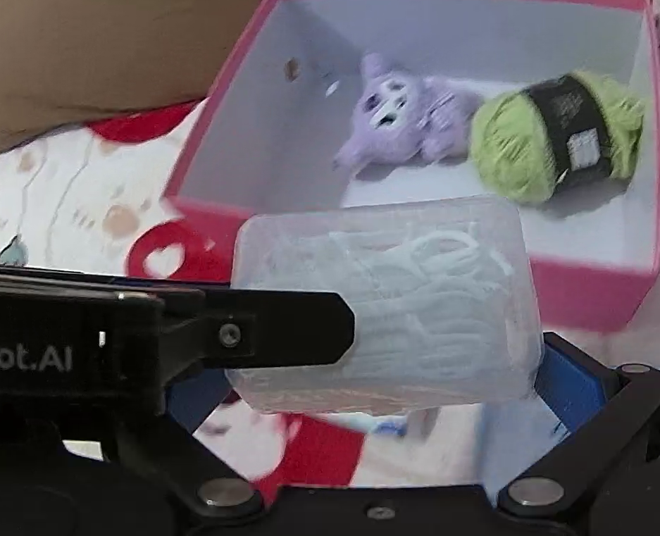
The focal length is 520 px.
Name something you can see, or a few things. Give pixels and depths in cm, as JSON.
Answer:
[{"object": "open pink cardboard box", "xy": [589, 291], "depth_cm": 24.2}]

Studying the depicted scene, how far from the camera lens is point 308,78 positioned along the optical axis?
1.473ft

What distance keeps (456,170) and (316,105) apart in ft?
0.480

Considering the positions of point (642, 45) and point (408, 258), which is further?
point (642, 45)

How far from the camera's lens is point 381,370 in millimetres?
118

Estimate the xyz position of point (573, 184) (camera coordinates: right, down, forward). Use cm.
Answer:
(15.9, -5.3, 31.4)

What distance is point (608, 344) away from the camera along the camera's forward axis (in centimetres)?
29.7

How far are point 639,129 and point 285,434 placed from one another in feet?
1.018

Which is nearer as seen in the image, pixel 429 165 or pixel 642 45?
pixel 642 45

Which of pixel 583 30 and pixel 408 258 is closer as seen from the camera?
pixel 408 258

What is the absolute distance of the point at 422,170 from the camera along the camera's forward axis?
0.390 metres

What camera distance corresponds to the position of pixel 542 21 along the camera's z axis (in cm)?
32.3

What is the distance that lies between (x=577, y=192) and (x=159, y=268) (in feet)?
1.104

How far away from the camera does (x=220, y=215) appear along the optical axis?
298mm

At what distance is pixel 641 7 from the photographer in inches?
10.80

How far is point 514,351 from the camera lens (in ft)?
0.372

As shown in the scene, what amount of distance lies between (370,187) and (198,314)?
32.2 centimetres

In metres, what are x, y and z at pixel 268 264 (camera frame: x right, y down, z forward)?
(-0.016, -0.001, 0.134)
